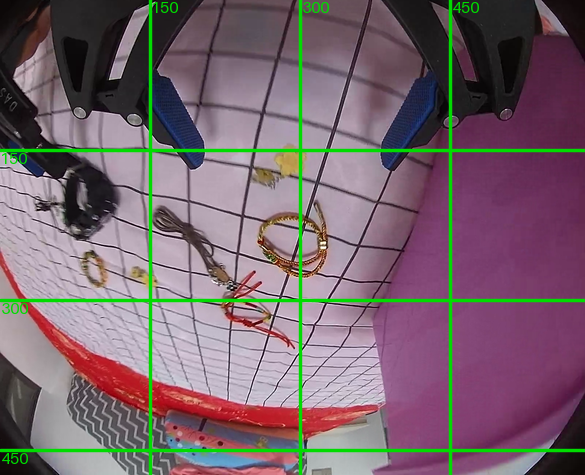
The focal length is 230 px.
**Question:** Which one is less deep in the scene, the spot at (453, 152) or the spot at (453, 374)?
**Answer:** That would be the spot at (453, 374).

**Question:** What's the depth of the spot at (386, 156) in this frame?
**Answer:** That's 10.5 centimeters.

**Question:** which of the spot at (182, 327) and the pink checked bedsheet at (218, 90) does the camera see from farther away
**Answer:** The spot at (182, 327) is the farther one.

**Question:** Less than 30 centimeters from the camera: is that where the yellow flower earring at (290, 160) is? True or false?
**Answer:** true

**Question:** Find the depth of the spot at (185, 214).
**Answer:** Depth: 17.1 centimeters.

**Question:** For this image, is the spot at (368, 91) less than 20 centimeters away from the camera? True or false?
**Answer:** true

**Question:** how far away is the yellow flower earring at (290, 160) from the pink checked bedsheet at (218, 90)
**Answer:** 6.9 centimeters

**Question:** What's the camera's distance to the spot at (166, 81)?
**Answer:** Roughly 6.1 centimeters.

